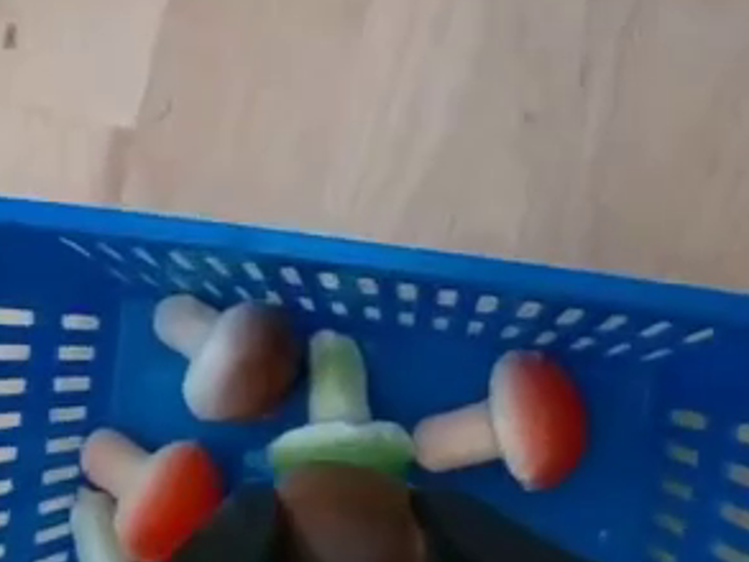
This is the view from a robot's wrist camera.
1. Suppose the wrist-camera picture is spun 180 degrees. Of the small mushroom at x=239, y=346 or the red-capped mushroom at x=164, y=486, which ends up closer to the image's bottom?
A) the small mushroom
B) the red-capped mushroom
A) the small mushroom
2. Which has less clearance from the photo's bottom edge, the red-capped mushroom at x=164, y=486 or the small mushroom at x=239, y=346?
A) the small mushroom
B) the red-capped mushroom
B) the red-capped mushroom
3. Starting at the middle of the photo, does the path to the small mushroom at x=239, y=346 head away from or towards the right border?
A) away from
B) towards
A) away from
